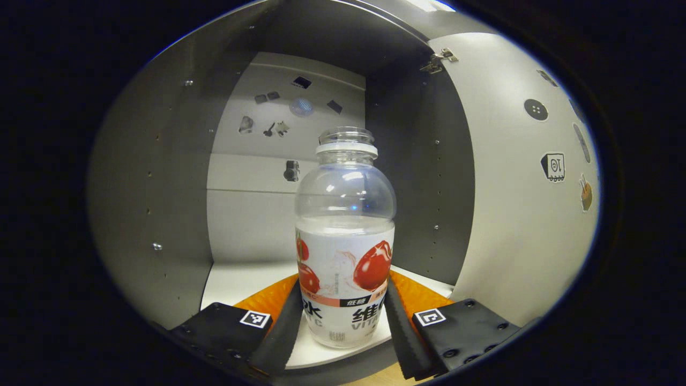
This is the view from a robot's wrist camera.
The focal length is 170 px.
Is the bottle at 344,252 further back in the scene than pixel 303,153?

no

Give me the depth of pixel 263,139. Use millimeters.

Its depth is about 316mm.

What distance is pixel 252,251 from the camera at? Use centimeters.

Roughly 30cm from the viewpoint.

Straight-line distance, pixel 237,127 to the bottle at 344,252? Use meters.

About 0.36m, straight-line.

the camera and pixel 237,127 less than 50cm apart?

yes

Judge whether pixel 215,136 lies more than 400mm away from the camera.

no

